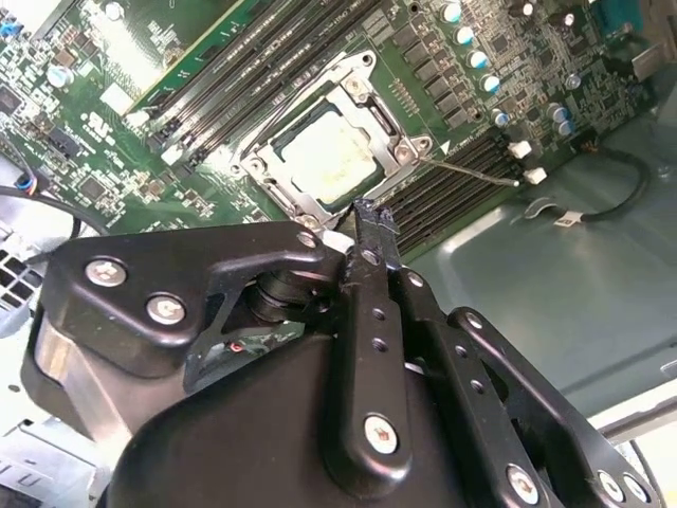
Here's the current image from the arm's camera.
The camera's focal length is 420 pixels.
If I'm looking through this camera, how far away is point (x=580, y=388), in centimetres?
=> 15.6 centimetres.
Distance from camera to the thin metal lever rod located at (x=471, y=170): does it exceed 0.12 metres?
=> Yes.
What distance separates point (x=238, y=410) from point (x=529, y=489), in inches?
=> 1.8 inches.
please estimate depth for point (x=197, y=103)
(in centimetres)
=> 22.0 centimetres.
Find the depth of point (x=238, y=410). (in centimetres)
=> 6.3 centimetres.
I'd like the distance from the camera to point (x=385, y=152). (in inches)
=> 9.2 inches.
